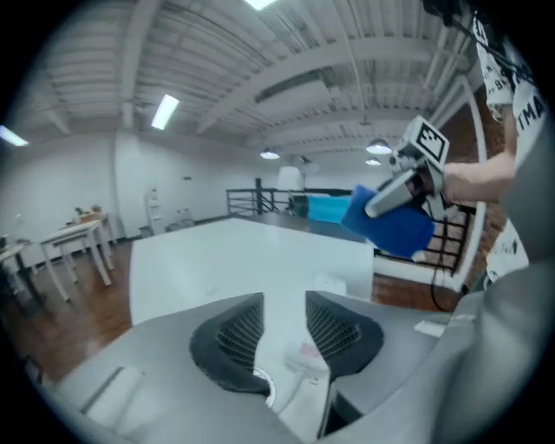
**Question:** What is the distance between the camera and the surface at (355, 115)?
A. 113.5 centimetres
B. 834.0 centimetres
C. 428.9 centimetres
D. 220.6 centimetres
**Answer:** D

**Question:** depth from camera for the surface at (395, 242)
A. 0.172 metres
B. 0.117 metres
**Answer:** A

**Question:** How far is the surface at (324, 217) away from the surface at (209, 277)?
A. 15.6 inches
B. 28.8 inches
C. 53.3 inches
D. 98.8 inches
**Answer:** B

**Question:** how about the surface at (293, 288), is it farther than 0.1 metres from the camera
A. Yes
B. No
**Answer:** A

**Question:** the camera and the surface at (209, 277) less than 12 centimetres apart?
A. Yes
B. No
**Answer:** B

